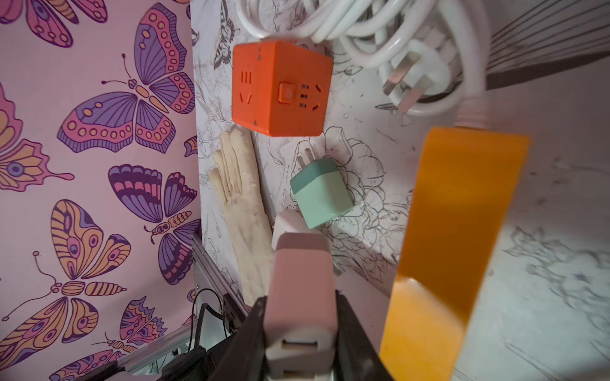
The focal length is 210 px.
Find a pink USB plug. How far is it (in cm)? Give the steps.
Position in the image: (299, 322)
Edges: (266, 306), (336, 304)
Size in pixels = √((336 - 266)² + (306 - 304)²) = 70 px
Real size ≈ 2.4 cm
Depth = focal length · real size / size in pixels = 210 · 2.4 / 70 = 7.2 cm
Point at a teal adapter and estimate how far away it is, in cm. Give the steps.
Position in the image: (318, 187)
Edges: (294, 195), (340, 174)
Size in pixels = √((340 - 294)² + (195 - 174)²) = 51 px
Real size ≈ 4.4 cm
Depth = focal length · real size / size in pixels = 210 · 4.4 / 51 = 18.1 cm
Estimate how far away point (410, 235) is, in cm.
10.0
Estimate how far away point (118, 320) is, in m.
0.518
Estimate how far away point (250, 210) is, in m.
0.274
